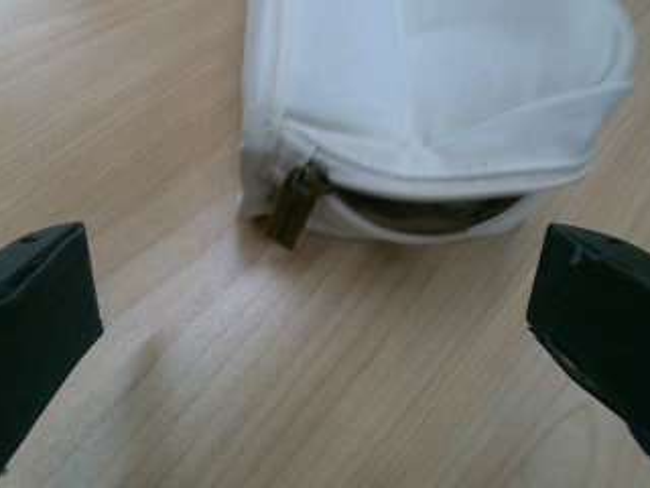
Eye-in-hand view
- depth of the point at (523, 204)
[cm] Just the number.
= 14.7
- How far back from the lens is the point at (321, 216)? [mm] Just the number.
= 129
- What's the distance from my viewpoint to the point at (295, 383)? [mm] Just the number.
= 120
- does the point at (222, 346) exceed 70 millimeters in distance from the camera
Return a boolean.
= true
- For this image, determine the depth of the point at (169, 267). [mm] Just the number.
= 129
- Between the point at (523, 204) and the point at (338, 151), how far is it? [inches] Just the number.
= 2.8
